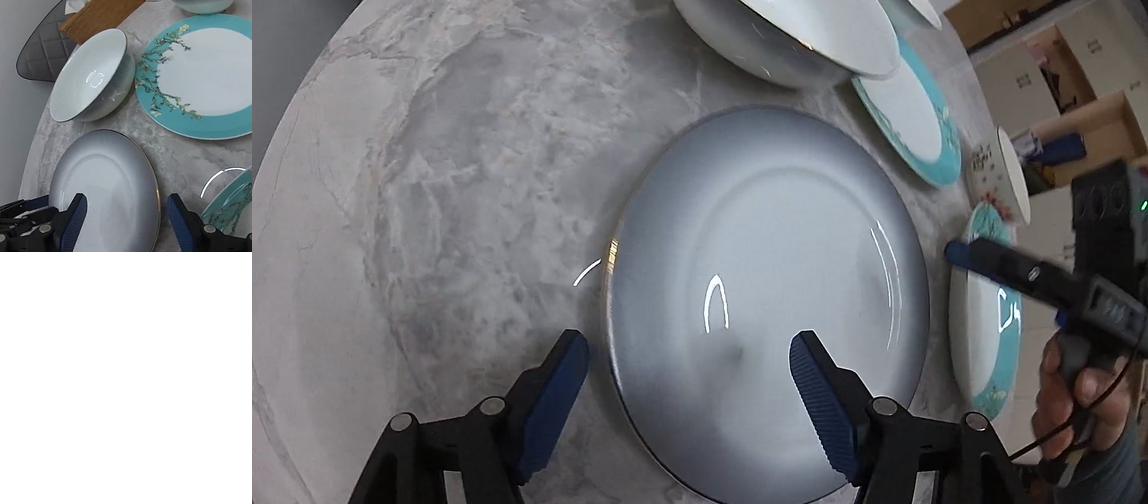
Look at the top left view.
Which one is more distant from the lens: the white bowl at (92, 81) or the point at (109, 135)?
The white bowl at (92, 81)
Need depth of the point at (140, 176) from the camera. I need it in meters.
0.156 m
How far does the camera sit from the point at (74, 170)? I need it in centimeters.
22.3 cm
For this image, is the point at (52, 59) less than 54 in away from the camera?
Yep
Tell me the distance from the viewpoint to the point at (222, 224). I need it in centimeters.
9.3 cm
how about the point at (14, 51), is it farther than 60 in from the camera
Nope
